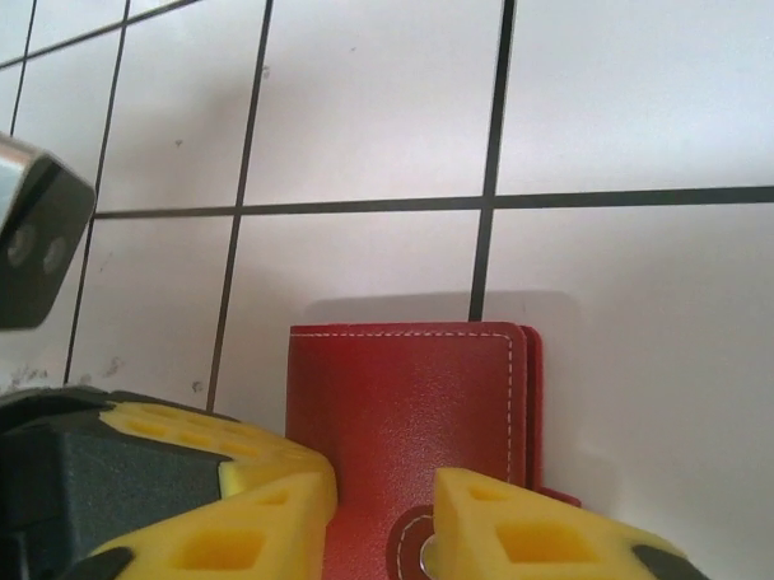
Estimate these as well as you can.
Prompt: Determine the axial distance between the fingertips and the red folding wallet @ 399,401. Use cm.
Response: About 4.1 centimetres.

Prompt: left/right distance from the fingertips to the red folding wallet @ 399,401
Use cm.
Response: Right: 0.6 centimetres.

